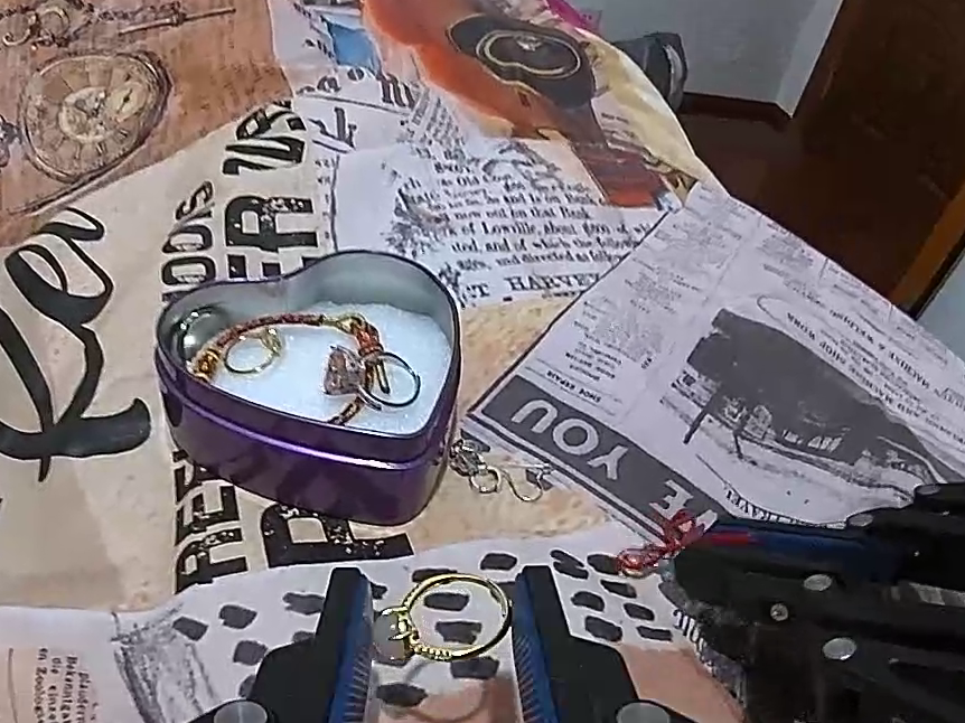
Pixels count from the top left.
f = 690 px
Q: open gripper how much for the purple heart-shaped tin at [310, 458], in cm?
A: about 9.3 centimeters
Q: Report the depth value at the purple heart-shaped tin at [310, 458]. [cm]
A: about 18.7 centimeters
